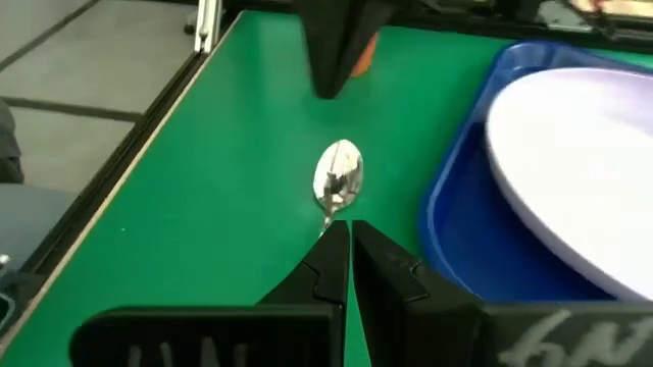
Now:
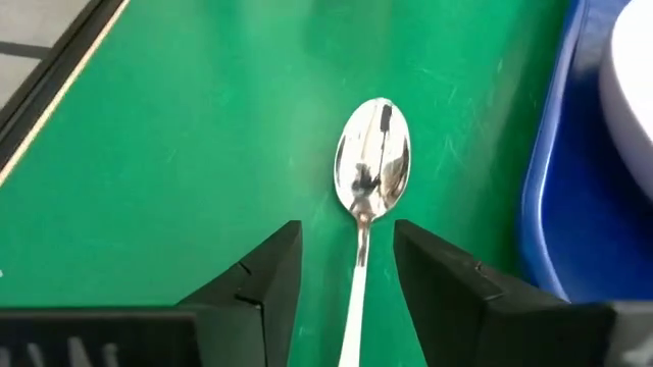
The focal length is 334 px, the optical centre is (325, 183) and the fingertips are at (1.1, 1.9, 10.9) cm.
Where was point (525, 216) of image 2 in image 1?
[425, 219]
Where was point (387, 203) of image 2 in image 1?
[345, 199]
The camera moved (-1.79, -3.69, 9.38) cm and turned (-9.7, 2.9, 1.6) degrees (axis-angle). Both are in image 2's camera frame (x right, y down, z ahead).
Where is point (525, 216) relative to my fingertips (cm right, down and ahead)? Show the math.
Same point in image 1: (425, 219)
Lens distortion: small
With the camera's turn undone = (425, 219) rotated by (9.7, -2.9, -1.6) degrees = (407, 160)
Parallax in x = 407 - 525 = -118 px
Pixels from centre = 407 - 325 = 82 px
Depth = (focal length · move right - pixels from centre · move ahead) / parallax = (334 · (-1.79) - 82 · 9.38) / (-118) = (-597.86 - 769.16) / (-118) = -1367.02 / (-118) = 11.6 cm
Right of the camera ≈ 7.1 cm
Down from the camera ≈ 1.2 cm
From the fingertips = (right, down, depth) - fingertips = (7.1, 1.2, 11.6) - (1.1, 1.9, 10.9) = (6.0, -0.7, 0.7) cm
Is that point where the fingertips would close? no
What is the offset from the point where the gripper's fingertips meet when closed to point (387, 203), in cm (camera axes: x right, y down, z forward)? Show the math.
Same point in image 1: (345, 199)
Lens distortion: small
With the camera's turn undone = (345, 199) rotated by (9.7, -2.9, -1.6) degrees = (328, 142)
Parallax in y = 142 - 203 = -61 px
Pixels from centre = 142 - 183 = -41 px
Depth = (focal length · move down - pixels from centre · move ahead) / parallax = (334 · (-3.69) - (-41) · 9.38) / (-61) = (-1232.46 - (-384.58)) / (-61) = -847.88 / (-61) = 13.9 cm
Right of the camera = (x - centre x) · depth / focal length = (387 - 325) · 13.9 / 334 = 2.6 cm
Down from the camera = (y - centre y) · depth / focal length = (203 - 183) · 13.9 / 334 = 0.8 cm
From the fingertips = (right, down, depth) - fingertips = (2.6, 0.8, 13.9) - (1.1, 1.9, 10.9) = (1.5, -1.1, 3.0) cm
Is that point where the fingertips would close? no
